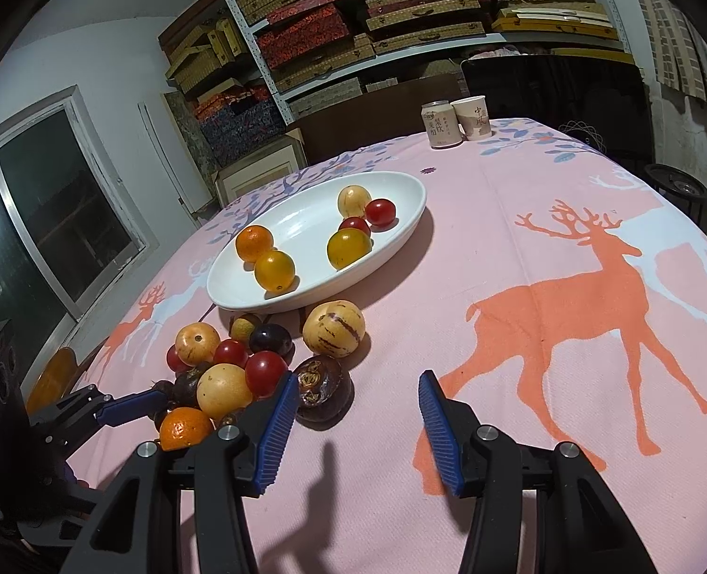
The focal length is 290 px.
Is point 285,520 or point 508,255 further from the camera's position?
point 508,255

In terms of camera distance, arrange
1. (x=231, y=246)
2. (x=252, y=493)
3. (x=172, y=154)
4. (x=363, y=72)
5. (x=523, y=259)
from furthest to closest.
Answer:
(x=172, y=154) > (x=363, y=72) > (x=231, y=246) > (x=523, y=259) > (x=252, y=493)

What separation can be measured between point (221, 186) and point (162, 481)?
185.0 cm

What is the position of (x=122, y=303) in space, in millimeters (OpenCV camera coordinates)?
(-1148, 61, 1103)

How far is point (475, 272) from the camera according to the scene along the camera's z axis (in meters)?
0.20

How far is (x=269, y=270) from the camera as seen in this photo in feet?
0.82

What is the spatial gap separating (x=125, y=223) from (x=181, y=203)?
1.219 ft

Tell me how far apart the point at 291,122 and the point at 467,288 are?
1.54 m

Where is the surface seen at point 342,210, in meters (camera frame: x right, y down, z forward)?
(-0.013, -0.087, 0.325)

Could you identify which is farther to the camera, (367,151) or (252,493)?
(367,151)

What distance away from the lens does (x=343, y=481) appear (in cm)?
12.1

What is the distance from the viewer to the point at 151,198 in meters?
1.27

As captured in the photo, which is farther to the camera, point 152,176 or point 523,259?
point 152,176

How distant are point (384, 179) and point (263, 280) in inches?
8.02

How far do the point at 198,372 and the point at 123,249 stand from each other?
4.944 ft

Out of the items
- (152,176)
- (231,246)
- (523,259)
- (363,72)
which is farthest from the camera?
(152,176)

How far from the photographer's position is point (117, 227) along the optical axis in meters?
1.15

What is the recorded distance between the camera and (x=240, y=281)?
0.32 meters

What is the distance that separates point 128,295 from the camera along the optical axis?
1.14 metres

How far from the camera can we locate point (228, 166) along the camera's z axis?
1.53 metres

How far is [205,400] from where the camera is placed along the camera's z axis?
163mm

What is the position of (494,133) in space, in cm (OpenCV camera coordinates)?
(28.0, -31.4, 47.4)

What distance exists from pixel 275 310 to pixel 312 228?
17.0cm
